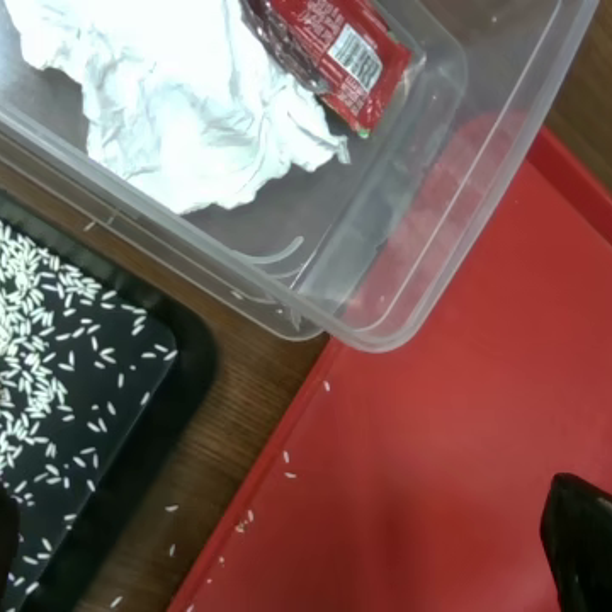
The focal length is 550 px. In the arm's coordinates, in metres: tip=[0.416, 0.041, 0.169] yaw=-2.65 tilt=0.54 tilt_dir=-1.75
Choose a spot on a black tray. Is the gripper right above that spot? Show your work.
Black tray: pixel (135, 400)
Going straight down, the gripper lands at: (146, 362)
Gap right in the picture ≈ -0.005 m
Gap up in the picture ≈ -0.018 m
Picture right, in the arm's axes = (cos(yaw), sin(yaw)) = (cos(-2.65), sin(-2.65)) = (-0.882, -0.472)
Picture up, in the arm's axes = (-sin(yaw), cos(yaw)) = (0.472, -0.882)
Move = gap right × picture right + gap up × picture up = -0.005 × (-0.882, -0.472) + (-0.018) × (0.472, -0.882) = (-0.004, 0.018) m
Goal = tip + move = (0.416, 0.041) + (-0.004, 0.018) = (0.412, 0.059) m
Length of the move = √((-0.004)² + 0.018²) = 0.018 m
Lined up (within 0.02 m)? 0.018 < 0.02, so yes
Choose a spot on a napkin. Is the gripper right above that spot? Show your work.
Napkin: pixel (187, 118)
Going straight down, the gripper lands at: (146, 362)
Gap right in the picture ≈ 0.016 m
Gap up in the picture ≈ 0.112 m
Picture right, in the arm's axes = (cos(yaw), sin(yaw)) = (cos(-2.65), sin(-2.65)) = (-0.882, -0.472)
Picture up, in the arm's axes = (-sin(yaw), cos(yaw)) = (0.472, -0.882)
Move = gap right × picture right + gap up × picture up = 0.016 × (-0.882, -0.472) + 0.112 × (0.472, -0.882) = (0.039, -0.106) m
Goal = tip + move = (0.416, 0.041) + (0.039, -0.106) = (0.455, -0.065) m
Length of the move = √(0.039² + (-0.106)²) = 0.113 m
Lined up (within 0.02 m)? 0.113 ≥ 0.02, so no
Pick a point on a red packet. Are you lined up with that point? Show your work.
Red packet: pixel (328, 41)
Going straight down, the gripper lands at: (146, 362)
Gap right in the picture ≈ 0.081 m
Gap up in the picture ≈ 0.154 m
Picture right, in the arm's axes = (cos(yaw), sin(yaw)) = (cos(-2.65), sin(-2.65)) = (-0.882, -0.472)
Picture up, in the arm's axes = (-sin(yaw), cos(yaw)) = (0.472, -0.882)
Move = gap right × picture right + gap up × picture up = 0.081 × (-0.882, -0.472) + 0.154 × (0.472, -0.882) = (0.001, -0.174) m
Goal = tip + move = (0.416, 0.041) + (0.001, -0.174) = (0.417, -0.133) m
Length of the move = √(0.001² + (-0.174)²) = 0.174 m
Lined up (within 0.02 m)? 0.174 ≥ 0.02, so no
